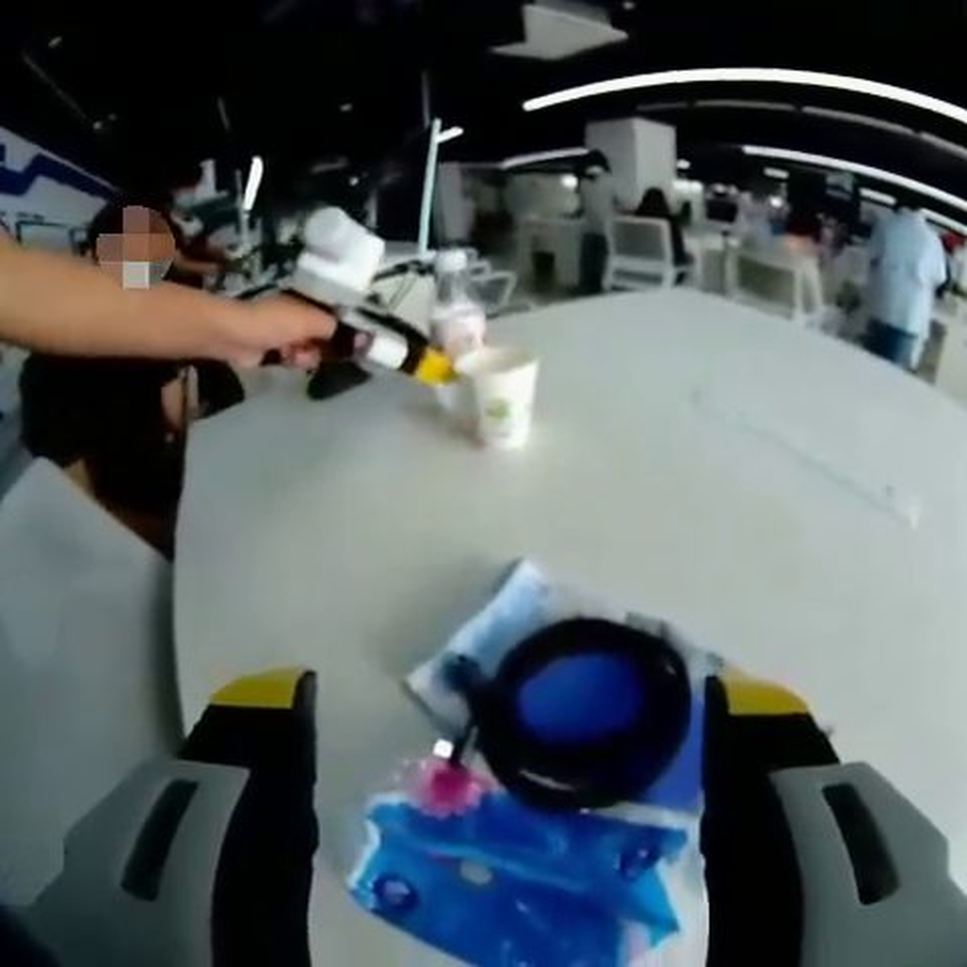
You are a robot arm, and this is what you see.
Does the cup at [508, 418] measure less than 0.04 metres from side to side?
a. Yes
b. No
b.
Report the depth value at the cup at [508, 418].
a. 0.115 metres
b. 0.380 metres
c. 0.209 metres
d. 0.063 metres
b.
